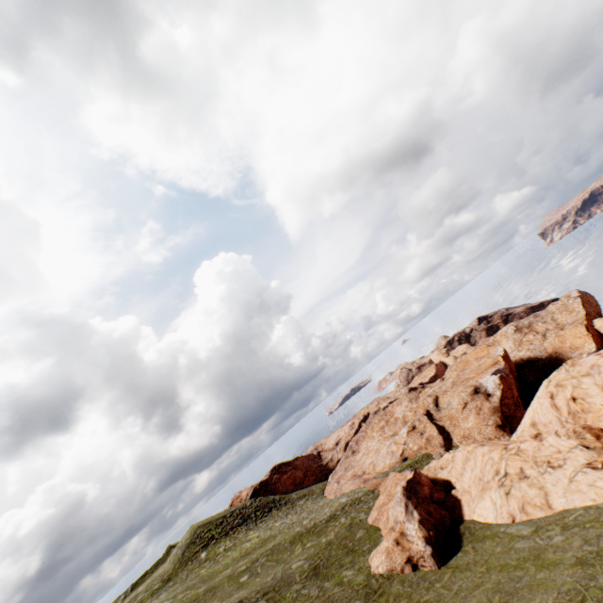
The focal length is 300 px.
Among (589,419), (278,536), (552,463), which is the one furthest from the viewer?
(278,536)

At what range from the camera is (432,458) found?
120ft

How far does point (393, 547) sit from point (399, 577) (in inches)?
76.3

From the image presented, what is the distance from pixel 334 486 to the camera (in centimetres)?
4516

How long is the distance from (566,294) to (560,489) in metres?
61.8

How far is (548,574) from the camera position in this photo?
11.8m

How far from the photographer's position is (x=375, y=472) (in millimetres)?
42438

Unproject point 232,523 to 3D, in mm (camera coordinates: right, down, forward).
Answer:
(-10874, 34842, 47344)

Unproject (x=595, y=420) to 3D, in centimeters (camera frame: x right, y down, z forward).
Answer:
(2058, 833, 2108)

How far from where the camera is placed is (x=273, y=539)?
3391 cm

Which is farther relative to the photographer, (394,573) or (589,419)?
(589,419)

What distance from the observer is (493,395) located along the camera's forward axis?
38.3 m

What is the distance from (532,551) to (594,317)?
58194mm

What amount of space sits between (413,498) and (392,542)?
4153 millimetres

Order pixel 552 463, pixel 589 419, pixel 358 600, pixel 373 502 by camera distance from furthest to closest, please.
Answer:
pixel 373 502, pixel 589 419, pixel 552 463, pixel 358 600

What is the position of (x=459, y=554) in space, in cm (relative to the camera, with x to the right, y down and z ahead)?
(911, 1460, 1741)

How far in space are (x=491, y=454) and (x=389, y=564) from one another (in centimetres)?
1115

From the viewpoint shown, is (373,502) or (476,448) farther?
(373,502)

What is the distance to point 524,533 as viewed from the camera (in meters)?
16.0

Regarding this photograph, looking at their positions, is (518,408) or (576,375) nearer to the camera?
(576,375)

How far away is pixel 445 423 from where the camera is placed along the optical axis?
4278 centimetres

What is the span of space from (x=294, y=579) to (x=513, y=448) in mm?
18212

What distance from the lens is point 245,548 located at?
36.2 meters
